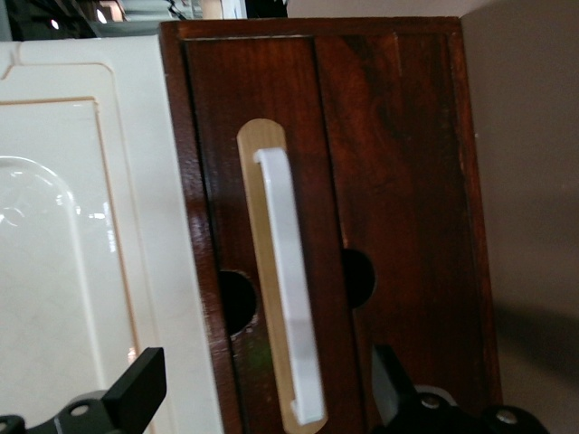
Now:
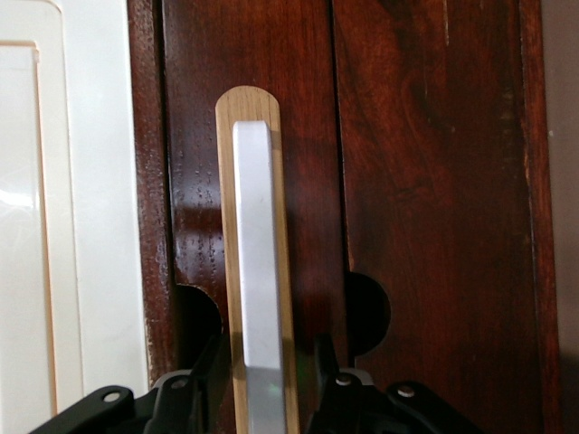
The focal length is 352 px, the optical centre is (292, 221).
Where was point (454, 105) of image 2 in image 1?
[409, 120]
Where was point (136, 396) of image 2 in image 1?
[198, 355]
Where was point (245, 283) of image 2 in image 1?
[278, 263]
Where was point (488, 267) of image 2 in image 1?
[440, 234]
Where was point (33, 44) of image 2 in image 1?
[92, 99]
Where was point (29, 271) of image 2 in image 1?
[109, 272]
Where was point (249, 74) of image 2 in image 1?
[259, 109]
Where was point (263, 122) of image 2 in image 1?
[280, 149]
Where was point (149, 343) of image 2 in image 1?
[206, 316]
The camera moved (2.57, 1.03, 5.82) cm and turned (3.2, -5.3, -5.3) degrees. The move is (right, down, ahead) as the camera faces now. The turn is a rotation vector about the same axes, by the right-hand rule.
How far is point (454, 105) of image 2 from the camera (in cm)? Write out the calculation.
Match in image 1: (409, 120)
Lens distortion: small
Corrected for the turn = (409, 120) rotated by (-3.2, 5.3, 5.3) degrees = (453, 151)
Disparity in y = 151 - 105 = 46 px
Pixels from centre = 151 - 221 = -70 px
Depth = (focal length * move down - pixels from centre * move ahead) / disparity = (352 * 1.03 - (-70) * 5.82) / 46 = (362.56 - (-407.4)) / 46 = 769.96 / 46 = 16.7 cm
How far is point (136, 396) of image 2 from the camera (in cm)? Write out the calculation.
Match in image 1: (198, 355)
Lens distortion: small
Corrected for the turn = (198, 355) rotated by (-3.2, 5.3, 5.3) degrees = (218, 367)
Disparity in x = 218 - 136 = 82 px
Pixels from centre = 218 - 292 = -74 px
Depth = (focal length * move right - pixels from centre * move ahead) / disparity = (352 * 2.57 - (-74) * 5.82) / 82 = (904.64 - (-430.68)) / 82 = 1335.32 / 82 = 16.3 cm
